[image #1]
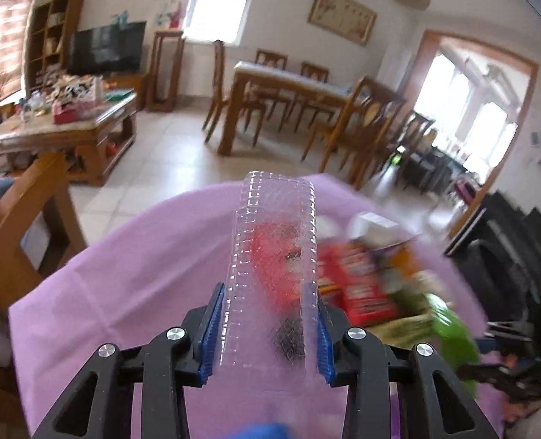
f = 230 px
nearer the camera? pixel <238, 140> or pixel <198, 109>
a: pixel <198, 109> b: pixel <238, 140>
b
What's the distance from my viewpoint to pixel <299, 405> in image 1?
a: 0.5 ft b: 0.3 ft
a
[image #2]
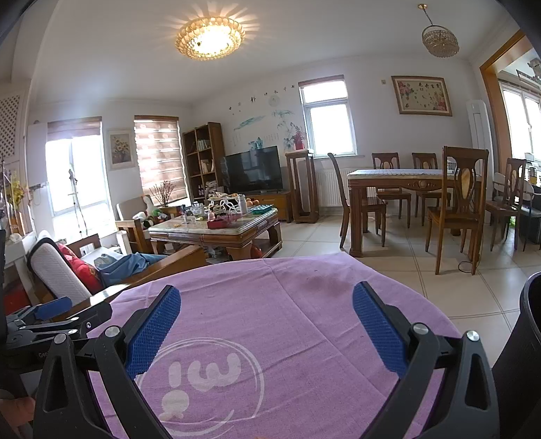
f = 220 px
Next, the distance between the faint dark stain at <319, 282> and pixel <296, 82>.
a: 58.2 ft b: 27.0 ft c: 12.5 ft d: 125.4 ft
c
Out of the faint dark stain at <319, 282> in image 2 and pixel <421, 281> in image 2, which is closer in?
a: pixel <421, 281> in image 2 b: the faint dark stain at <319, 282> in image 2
b
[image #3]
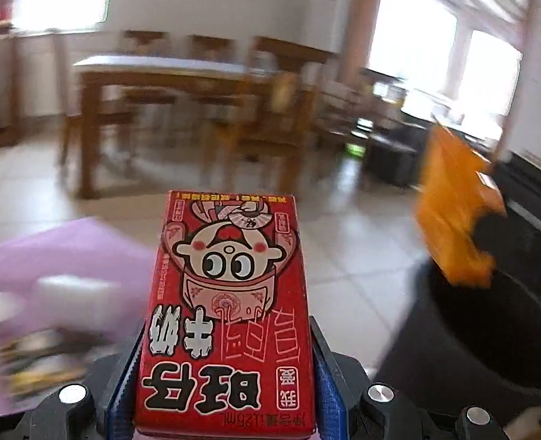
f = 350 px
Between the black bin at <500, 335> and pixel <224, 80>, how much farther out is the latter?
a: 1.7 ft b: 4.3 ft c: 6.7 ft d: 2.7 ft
b
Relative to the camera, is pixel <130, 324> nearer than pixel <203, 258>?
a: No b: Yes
a
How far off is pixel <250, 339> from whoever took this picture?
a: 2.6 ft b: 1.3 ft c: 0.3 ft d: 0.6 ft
c
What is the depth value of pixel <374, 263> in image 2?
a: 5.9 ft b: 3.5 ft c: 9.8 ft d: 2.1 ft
a
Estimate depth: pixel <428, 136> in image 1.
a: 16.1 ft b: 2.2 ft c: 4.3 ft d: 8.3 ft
d
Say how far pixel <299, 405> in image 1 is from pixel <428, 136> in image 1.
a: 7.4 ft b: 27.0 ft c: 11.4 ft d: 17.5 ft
c
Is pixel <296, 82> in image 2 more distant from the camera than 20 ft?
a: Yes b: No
b
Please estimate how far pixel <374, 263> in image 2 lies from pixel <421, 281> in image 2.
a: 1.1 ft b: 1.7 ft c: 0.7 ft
b
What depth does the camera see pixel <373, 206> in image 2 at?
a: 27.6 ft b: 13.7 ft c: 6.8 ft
c
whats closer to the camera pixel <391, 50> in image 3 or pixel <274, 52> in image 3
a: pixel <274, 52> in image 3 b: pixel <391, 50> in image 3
a
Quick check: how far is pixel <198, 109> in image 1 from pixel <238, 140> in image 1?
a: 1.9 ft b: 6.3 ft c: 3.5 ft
c
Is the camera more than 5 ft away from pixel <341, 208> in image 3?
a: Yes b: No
a
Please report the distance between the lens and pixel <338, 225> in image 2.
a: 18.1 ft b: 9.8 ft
b
